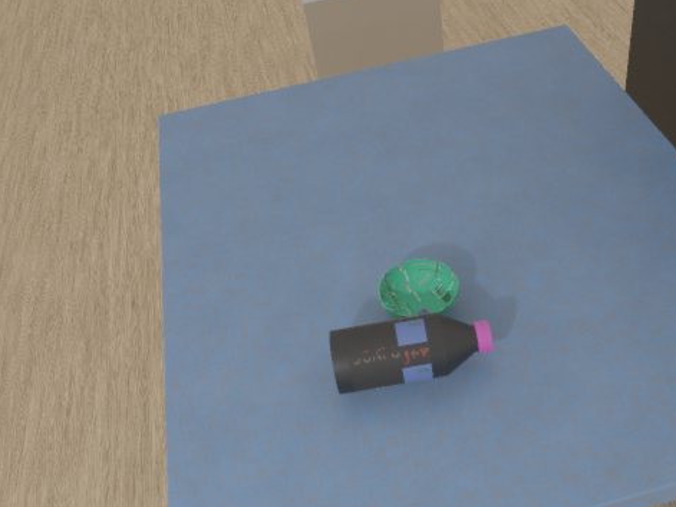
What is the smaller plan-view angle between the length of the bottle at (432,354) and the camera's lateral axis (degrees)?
4

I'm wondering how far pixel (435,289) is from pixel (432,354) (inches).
5.1

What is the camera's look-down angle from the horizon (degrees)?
42

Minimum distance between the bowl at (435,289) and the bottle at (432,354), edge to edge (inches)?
0.3

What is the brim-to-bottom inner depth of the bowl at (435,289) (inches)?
1.2

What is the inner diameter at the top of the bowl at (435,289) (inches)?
3.2

